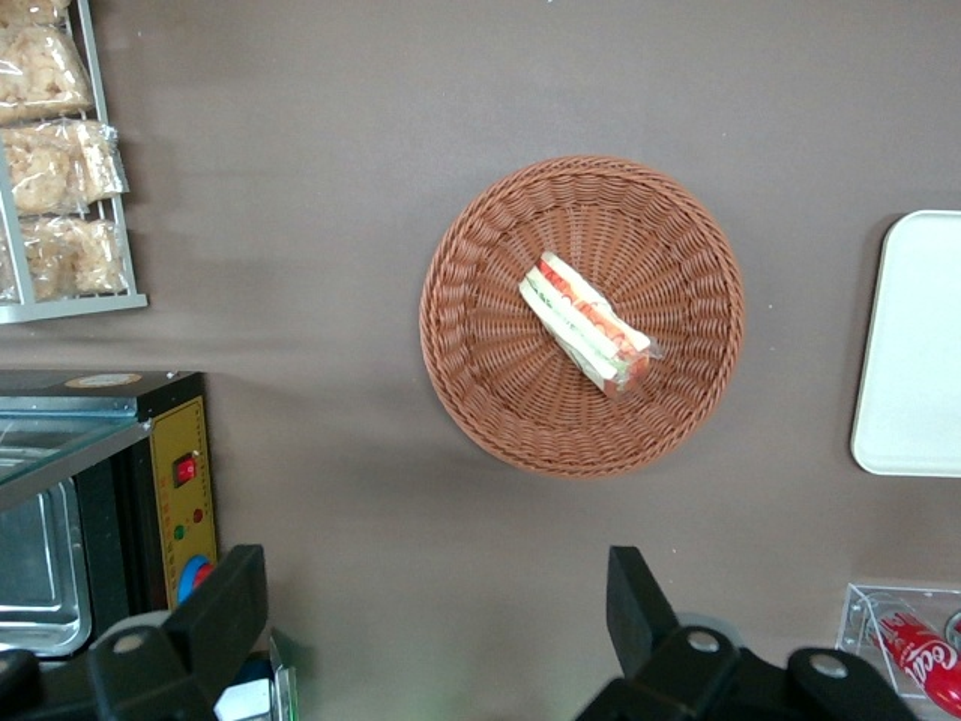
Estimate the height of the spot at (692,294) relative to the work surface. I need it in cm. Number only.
2.0

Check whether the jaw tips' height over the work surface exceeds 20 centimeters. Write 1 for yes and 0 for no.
1

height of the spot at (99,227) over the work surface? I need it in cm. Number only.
3.5

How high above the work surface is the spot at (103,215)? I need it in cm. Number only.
1.9

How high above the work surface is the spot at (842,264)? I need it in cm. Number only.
0.0

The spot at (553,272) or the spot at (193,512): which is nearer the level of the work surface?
spot at (553,272)

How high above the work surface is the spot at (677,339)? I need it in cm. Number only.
1.5

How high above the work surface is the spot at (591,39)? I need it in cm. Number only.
0.0

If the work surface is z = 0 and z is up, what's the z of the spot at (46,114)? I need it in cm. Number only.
3.5

